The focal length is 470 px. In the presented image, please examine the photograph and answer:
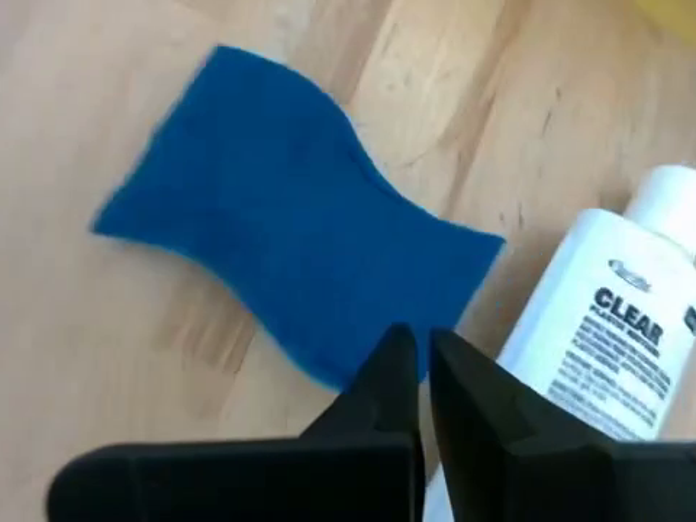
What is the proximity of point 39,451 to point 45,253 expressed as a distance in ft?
0.185

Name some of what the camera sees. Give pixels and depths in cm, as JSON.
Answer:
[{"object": "white bottle", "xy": [619, 341], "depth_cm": 13.0}, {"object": "blue sponge", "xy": [280, 268], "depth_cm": 14.6}]

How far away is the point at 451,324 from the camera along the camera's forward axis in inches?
6.04

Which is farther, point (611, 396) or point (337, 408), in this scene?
point (611, 396)

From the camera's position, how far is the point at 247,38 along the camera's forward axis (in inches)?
6.03

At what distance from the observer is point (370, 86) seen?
0.523ft

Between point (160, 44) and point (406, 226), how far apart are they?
9.6 cm

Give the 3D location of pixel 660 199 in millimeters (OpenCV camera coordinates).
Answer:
(107, -21, 152)

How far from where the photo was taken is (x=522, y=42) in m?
0.171

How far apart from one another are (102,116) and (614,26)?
0.190 m

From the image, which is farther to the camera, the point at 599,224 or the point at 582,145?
the point at 582,145

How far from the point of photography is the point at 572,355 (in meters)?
0.130

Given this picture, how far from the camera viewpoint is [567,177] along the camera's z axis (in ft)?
0.562

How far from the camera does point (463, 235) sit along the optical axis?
15.6 cm

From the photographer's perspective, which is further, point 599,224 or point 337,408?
point 599,224

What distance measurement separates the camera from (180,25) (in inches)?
5.90

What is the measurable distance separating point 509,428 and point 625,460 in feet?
0.088

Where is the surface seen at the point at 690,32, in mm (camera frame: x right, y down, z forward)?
(139, -93, 179)
